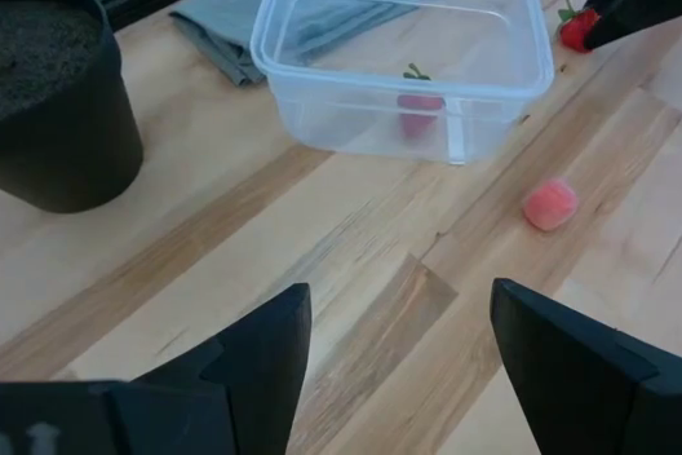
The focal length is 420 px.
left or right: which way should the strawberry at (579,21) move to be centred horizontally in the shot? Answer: Left
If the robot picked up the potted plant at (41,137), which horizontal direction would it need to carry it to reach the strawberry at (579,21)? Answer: Right
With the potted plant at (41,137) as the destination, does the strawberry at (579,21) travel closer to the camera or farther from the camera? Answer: Closer
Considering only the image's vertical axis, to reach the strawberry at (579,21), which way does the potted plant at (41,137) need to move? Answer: Up
